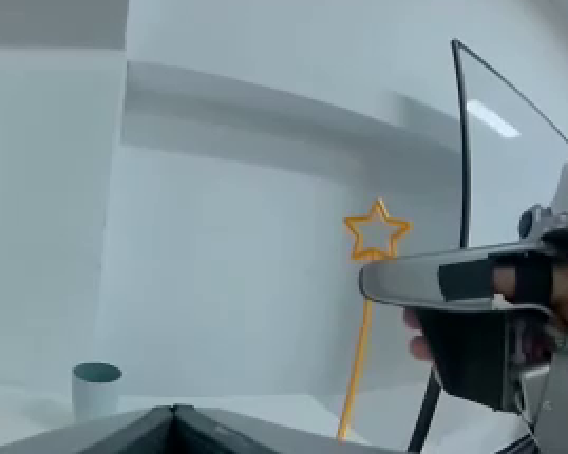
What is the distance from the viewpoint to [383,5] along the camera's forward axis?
3.197ft

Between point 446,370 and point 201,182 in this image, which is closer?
point 446,370

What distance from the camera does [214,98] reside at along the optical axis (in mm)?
799

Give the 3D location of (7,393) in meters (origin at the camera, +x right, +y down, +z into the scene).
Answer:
(-0.485, 0.313, 0.383)

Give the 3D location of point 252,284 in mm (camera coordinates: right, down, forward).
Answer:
(-82, 155, 867)

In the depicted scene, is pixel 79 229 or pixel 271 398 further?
pixel 271 398

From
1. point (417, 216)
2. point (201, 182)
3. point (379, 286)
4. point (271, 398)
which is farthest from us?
point (417, 216)

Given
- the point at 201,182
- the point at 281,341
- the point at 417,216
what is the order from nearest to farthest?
1. the point at 201,182
2. the point at 281,341
3. the point at 417,216

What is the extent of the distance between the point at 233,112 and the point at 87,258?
55.8 centimetres

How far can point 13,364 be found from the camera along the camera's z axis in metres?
0.42

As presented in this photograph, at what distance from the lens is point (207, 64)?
67.0 cm

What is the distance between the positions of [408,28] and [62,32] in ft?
3.38

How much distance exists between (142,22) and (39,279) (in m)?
0.60

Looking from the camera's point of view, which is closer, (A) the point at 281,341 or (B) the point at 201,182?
(B) the point at 201,182

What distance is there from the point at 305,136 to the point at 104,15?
2.042ft

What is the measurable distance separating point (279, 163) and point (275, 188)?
0.07 m

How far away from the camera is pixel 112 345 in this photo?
0.68 meters

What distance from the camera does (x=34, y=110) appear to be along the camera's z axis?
18.43 inches

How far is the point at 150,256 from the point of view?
73.4 centimetres

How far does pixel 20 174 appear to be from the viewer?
45.2cm

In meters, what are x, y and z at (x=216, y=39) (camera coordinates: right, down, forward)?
(-0.129, -0.437, 0.683)

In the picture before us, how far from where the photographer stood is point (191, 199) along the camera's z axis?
79.0 cm

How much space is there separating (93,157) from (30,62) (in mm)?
250
